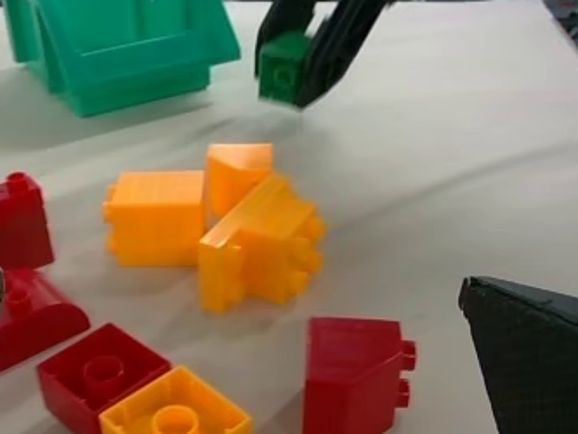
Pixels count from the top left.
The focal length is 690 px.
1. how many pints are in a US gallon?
There are 8 US pints in a US gallon.
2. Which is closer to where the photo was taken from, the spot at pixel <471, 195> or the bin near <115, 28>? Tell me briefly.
The spot at pixel <471, 195> is closer.
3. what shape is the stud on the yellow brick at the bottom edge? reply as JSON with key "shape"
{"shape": "round"}
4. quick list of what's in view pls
toy bricks, plastic bin, black gripper parts, white tabletop
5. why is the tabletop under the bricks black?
It isn't black, the tabletop is white.
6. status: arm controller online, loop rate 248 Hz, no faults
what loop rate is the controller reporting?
The controller is reporting a loop rate of 248 Hz.
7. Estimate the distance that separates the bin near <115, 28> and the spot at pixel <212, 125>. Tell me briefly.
It's about 18.3 centimeters.
